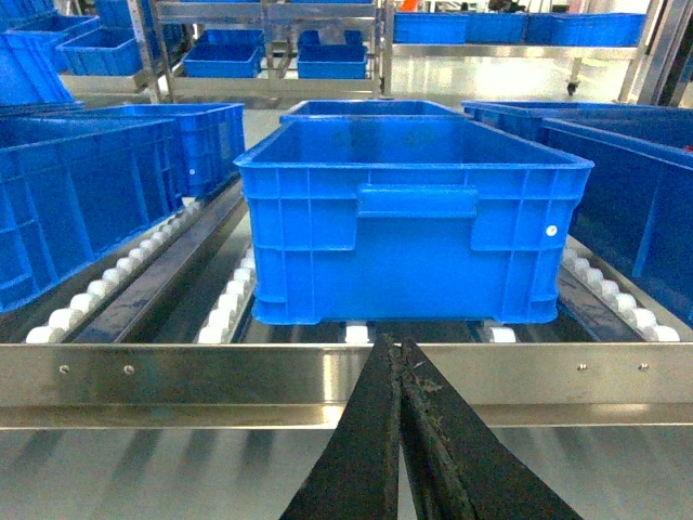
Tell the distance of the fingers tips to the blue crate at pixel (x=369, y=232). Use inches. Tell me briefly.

Close to 11.9 in.

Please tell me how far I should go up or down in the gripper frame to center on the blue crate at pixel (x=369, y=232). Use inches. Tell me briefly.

Move the gripper 4.0 in down.

